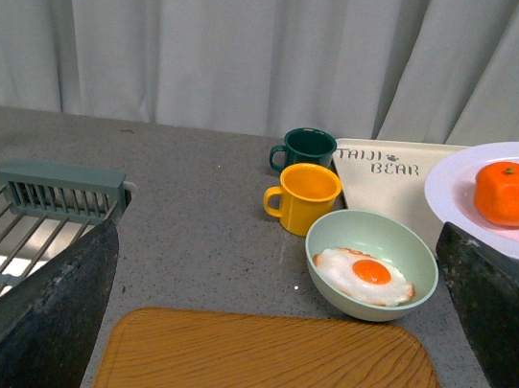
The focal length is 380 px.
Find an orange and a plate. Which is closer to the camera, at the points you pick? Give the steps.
Orange: at (511, 189), depth ≈ 44.6 cm
Plate: at (449, 181), depth ≈ 51.4 cm
Depths: 44.6 < 51.4
Answer: orange
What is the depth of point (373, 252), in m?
0.444
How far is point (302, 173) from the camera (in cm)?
50.5
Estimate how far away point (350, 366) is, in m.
0.337
